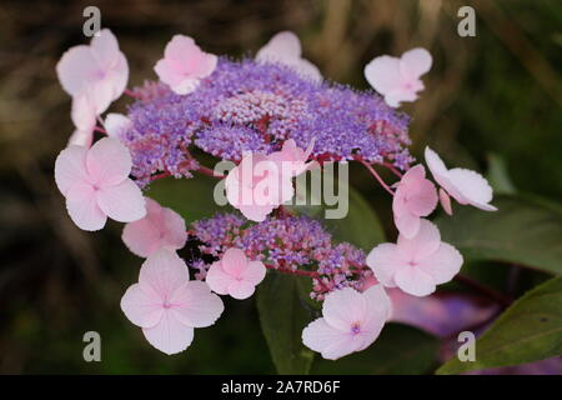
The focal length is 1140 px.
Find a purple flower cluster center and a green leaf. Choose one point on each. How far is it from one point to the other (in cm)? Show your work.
Purple flower cluster center: pixel (259, 120), depth ≈ 38.1 cm
Green leaf: pixel (387, 355), depth ≈ 46.3 cm
Offset in the image plane ≈ 10.3 cm
Depth offset = 46.3 - 38.1 = 8.2 cm
Total distance = sqrt(offset in the image plane^2 + depth offset^2) = sqrt(10.3^2 + 8.2^2) = 13.2 cm
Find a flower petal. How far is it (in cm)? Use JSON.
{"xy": [329, 340], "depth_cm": 35.7}
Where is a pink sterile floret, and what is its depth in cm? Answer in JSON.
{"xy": [170, 303], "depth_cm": 36.3}
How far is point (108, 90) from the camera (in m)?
0.417
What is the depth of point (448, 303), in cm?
55.2
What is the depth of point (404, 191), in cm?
37.0
